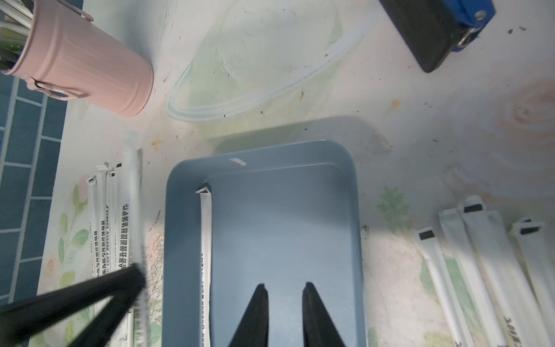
Q: teleop check: sideways distance from claw to the pink cup? No need to be exact. Tell me briefly.
A: 232 millimeters to the left or so.
Q: Robot, how far forward along the gripper's pointing direction is the pink cup from your fingertips? No need to be exact. Tell me briefly.
A: 186 millimeters from the fingertips.
